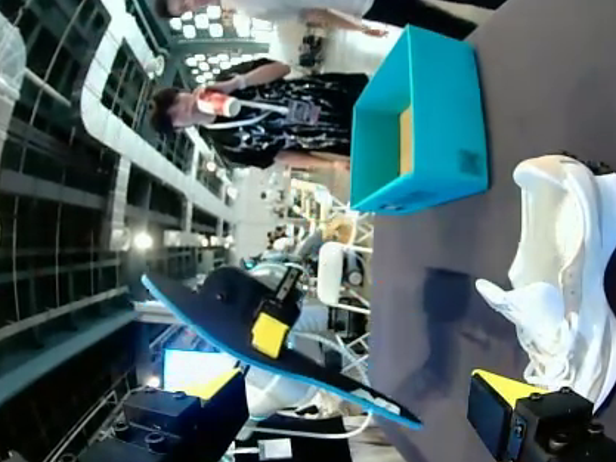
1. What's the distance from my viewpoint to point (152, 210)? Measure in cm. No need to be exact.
678
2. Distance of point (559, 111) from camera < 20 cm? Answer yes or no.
No
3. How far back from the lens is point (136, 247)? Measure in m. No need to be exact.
6.31
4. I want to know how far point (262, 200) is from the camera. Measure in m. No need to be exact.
7.47
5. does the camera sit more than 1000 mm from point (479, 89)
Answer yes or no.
No
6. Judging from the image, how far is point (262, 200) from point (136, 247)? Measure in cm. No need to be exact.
320
